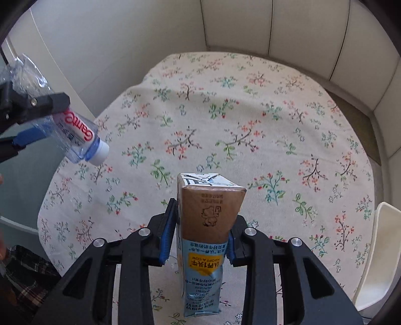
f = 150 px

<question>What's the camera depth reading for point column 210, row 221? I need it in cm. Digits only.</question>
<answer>7.0</answer>
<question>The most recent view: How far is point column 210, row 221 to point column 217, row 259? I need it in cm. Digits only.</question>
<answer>2.3</answer>
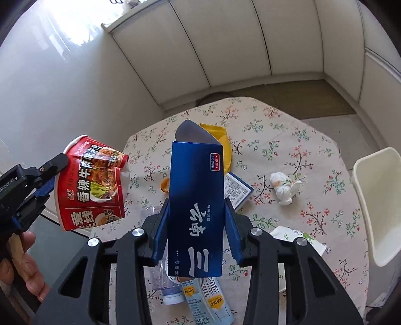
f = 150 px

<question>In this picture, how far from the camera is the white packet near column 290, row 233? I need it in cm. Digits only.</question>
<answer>16.3</answer>
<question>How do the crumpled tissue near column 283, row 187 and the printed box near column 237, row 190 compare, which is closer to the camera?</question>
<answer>crumpled tissue</answer>
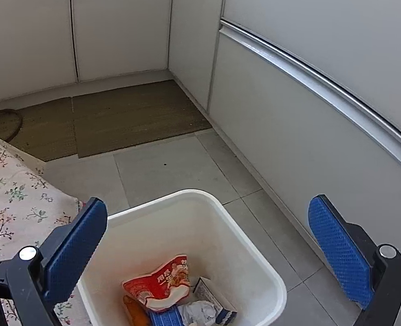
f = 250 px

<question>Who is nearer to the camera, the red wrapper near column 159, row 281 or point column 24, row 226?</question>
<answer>point column 24, row 226</answer>
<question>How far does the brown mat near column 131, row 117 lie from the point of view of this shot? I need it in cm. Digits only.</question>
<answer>91.5</answer>
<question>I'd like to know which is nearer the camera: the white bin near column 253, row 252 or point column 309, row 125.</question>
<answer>white bin near column 253, row 252</answer>
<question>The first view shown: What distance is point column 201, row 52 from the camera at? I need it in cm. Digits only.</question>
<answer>35.6</answer>
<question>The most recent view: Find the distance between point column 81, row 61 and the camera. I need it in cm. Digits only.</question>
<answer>85.5</answer>
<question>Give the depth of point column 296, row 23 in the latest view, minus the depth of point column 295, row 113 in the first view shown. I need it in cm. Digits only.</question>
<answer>17.8</answer>
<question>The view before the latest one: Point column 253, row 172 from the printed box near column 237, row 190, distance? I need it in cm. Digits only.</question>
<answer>5.3</answer>
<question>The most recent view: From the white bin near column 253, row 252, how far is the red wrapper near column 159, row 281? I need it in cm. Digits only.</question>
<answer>23.7</answer>
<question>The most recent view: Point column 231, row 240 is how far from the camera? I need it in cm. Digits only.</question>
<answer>34.7</answer>
